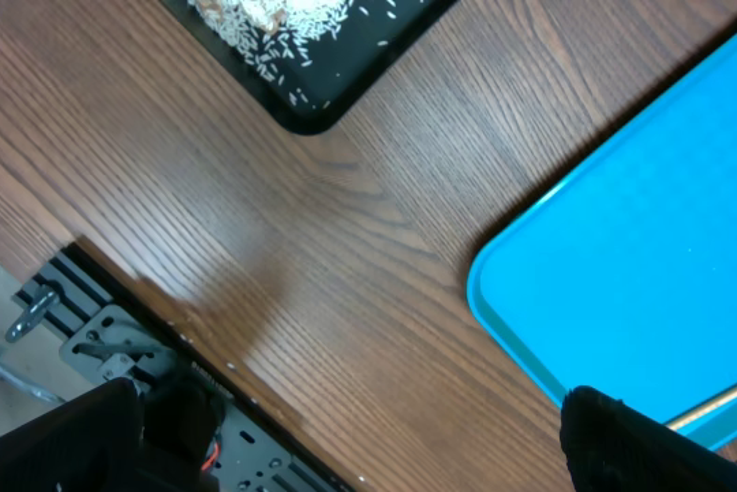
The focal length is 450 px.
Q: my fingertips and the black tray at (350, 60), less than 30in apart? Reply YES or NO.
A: YES.
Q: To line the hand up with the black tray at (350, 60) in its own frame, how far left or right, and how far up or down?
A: Left: 0.1in and up: 2.1in.
